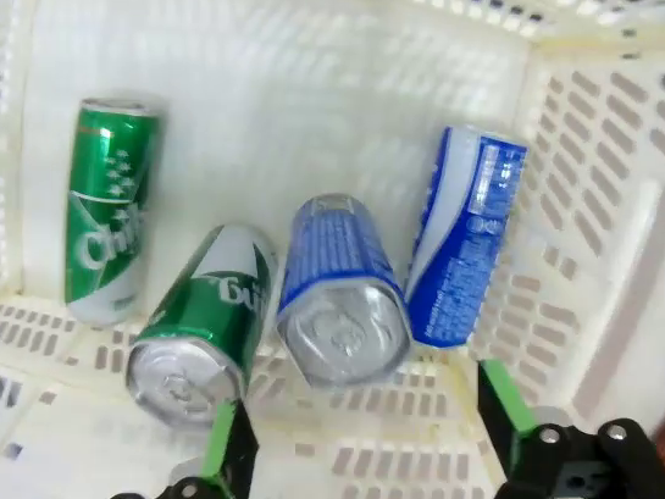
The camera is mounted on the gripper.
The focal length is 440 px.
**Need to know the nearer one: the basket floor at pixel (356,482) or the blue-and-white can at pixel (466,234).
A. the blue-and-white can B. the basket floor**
B

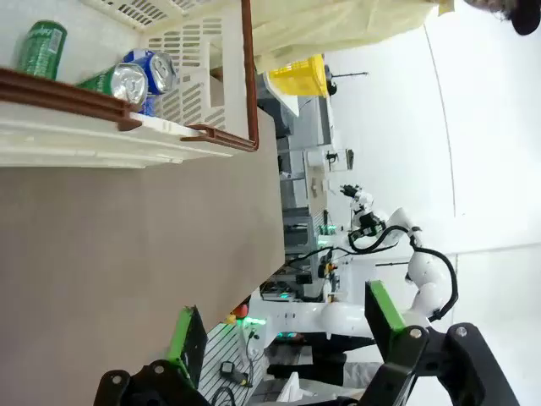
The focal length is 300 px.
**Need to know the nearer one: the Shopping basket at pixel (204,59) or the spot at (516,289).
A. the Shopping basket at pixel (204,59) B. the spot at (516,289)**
A

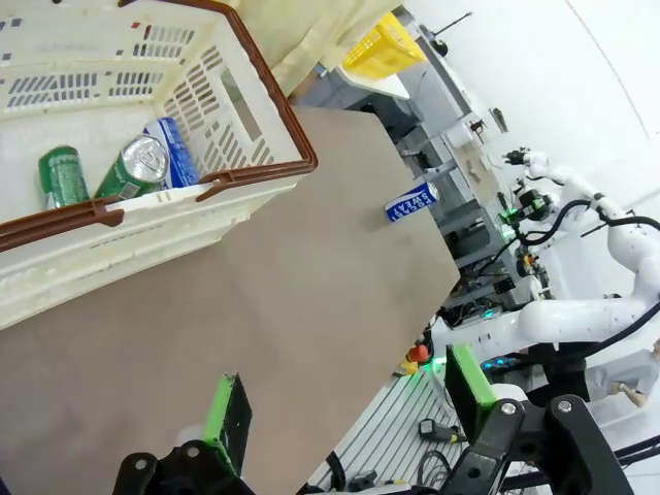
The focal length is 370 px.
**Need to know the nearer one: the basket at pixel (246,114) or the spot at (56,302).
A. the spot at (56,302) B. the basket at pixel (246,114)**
A

